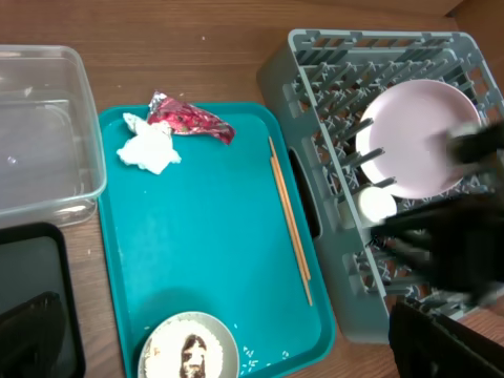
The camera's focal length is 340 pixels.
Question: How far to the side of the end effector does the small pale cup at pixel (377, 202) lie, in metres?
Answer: 0.209 metres right

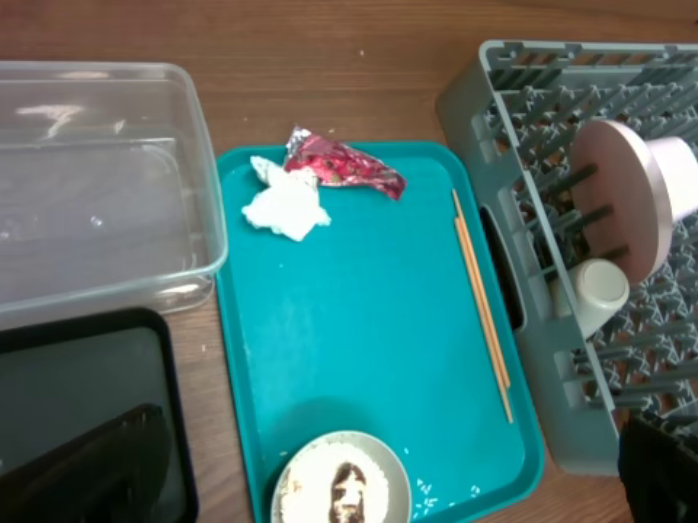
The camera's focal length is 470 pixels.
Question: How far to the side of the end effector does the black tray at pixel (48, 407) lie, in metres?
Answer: 0.281 metres left

